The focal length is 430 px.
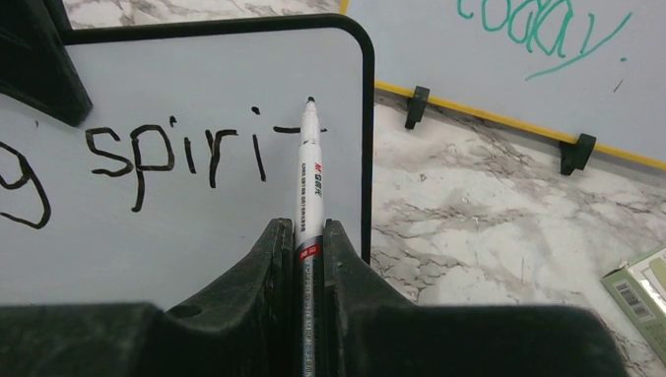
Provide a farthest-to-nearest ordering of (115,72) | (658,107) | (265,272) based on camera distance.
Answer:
1. (658,107)
2. (115,72)
3. (265,272)

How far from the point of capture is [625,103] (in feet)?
1.182

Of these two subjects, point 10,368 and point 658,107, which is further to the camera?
point 658,107

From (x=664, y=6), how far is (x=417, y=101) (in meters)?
0.200

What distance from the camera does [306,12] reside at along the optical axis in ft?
1.525

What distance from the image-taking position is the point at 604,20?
0.339 metres

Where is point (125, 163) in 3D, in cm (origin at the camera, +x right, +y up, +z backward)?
(-10.3, 1.2, -21.0)

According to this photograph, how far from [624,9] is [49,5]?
0.389 m

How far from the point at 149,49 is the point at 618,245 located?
38.9cm

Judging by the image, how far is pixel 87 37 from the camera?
0.177 m

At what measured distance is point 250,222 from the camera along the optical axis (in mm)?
242

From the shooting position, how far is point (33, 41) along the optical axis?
0.539 ft

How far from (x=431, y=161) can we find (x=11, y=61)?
31.4 centimetres

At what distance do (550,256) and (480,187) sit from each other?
8.0cm

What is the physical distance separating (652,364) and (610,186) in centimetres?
15.1

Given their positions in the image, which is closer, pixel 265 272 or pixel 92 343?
pixel 92 343

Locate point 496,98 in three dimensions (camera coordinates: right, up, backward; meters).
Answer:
(0.145, 0.080, -0.380)

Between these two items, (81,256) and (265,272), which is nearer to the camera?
(265,272)

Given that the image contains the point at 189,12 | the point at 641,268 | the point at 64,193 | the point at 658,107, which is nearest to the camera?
the point at 64,193

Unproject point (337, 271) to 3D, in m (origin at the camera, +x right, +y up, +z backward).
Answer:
(0.001, -0.018, -0.096)

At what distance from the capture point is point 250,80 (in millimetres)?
198

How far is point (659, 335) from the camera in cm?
32.0

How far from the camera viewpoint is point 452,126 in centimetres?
41.0
